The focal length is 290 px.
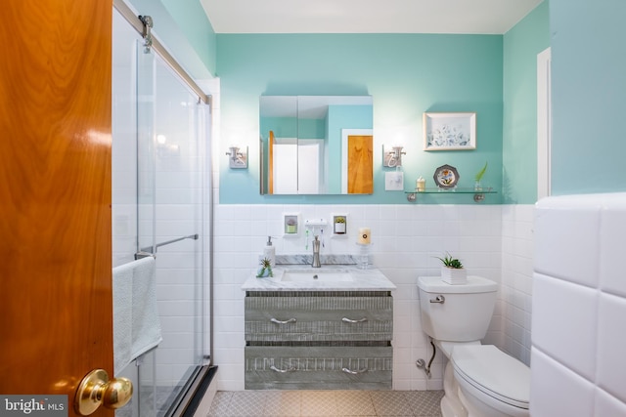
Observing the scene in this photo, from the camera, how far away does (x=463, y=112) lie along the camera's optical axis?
2.01 meters

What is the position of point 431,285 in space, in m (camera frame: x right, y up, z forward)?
(0.73, -0.48, 1.80)

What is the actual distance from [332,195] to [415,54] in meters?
1.13

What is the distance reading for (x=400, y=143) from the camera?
6.56 ft

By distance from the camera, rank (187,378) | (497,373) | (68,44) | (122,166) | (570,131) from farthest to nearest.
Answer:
(187,378)
(497,373)
(122,166)
(570,131)
(68,44)

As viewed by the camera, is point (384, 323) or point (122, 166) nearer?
point (122, 166)

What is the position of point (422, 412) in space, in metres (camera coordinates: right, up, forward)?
(0.67, -1.25, 1.79)

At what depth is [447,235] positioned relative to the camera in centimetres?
203

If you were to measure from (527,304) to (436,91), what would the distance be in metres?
1.49

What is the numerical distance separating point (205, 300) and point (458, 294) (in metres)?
1.62

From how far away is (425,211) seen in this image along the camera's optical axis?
203 centimetres

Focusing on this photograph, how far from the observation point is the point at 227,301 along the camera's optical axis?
2.01 m

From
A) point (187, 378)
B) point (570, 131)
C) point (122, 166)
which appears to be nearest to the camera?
point (570, 131)

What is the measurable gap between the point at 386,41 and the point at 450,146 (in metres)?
0.85

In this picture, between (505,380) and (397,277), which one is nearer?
(505,380)

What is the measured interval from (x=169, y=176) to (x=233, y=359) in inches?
51.7

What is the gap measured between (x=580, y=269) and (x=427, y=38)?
201cm

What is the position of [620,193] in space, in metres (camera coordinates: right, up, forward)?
(0.48, 0.02, 0.46)

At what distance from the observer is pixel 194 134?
1813 mm

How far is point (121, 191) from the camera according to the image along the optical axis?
1125 mm

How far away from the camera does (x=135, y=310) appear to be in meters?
1.10

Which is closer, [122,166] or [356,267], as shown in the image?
[122,166]

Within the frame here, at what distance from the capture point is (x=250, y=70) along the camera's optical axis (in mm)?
2010
